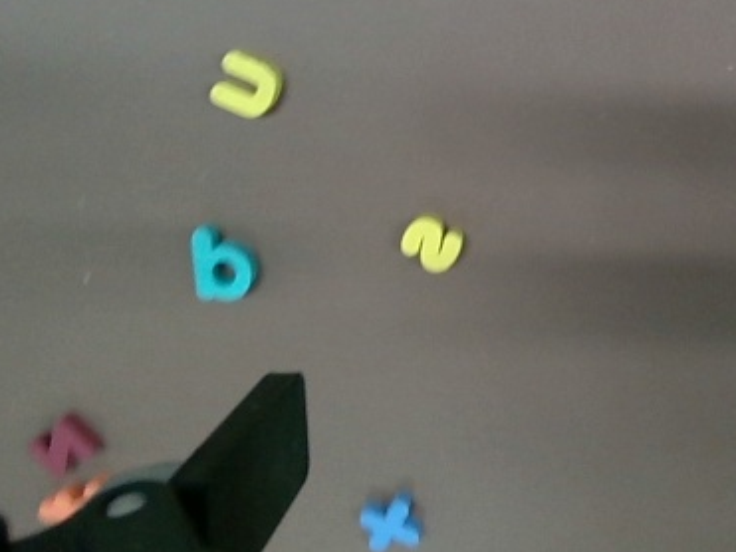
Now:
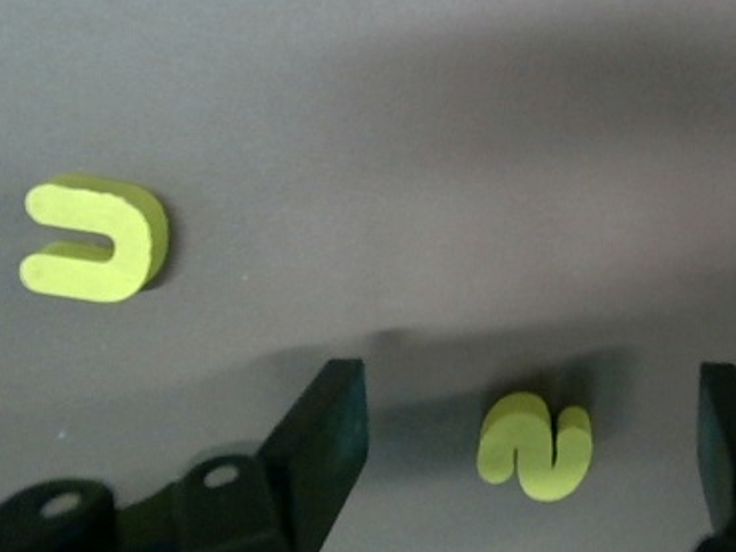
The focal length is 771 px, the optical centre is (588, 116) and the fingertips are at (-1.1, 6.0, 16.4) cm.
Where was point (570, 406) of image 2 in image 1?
[455, 226]
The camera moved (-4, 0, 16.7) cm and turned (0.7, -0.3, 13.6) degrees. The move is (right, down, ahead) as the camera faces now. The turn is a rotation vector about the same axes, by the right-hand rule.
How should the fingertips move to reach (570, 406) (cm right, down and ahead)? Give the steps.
In image 1: (455, 226)
Lens distortion: small
With the camera's turn undone = (455, 226) rotated by (-0.7, 0.3, -13.6) degrees = (490, 263)
Shift in y = 263 − 406 = -143 px
Pixels from centre = 263 − 116 = 147 px
Depth = (focal length × move down − pixels from centre × move ahead) / shift = (771 × 0 − 147 × 16.7) / (-143) = (0 − 2454.9) / (-143) = -2454.9 / (-143) = 17.2 cm
Right of the camera = (x − centre x) × depth / focal length = (570 − 588) × 17.2 / 771 = -0.4 cm
Down from the camera = (y − centre y) × depth / focal length = (406 − 116) × 17.2 / 771 = 6.5 cm
Offset = (right, down, depth) − fingertips = (-0.4, 6.5, 17.2) − (-1.1, 6.0, 16.4) = (0.7, 0.5, 0.8) cm
Would the fingertips close on that exact spot? maybe
